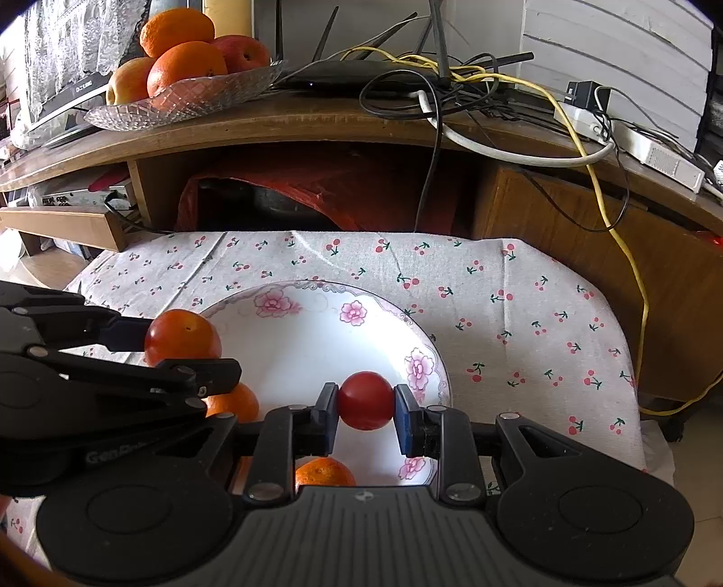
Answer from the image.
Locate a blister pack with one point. I can't spot any blister pack.
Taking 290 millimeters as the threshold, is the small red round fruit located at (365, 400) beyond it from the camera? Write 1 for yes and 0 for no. 0
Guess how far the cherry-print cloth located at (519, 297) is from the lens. 255 millimeters
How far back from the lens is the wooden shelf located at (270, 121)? 245 millimeters
